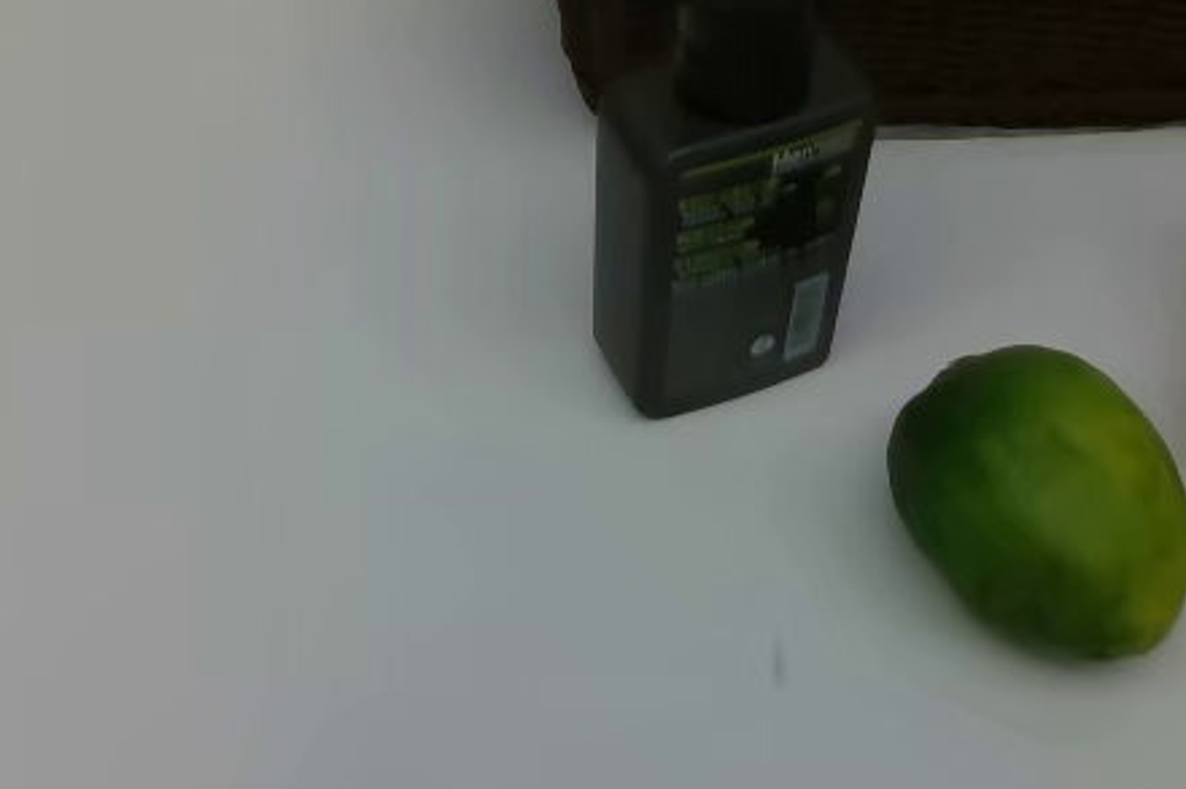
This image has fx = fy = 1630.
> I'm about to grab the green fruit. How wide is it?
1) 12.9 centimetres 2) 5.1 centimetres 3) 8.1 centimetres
2) 5.1 centimetres
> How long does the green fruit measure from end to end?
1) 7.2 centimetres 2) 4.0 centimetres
1) 7.2 centimetres
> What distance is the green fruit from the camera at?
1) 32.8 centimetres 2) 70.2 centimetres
1) 32.8 centimetres
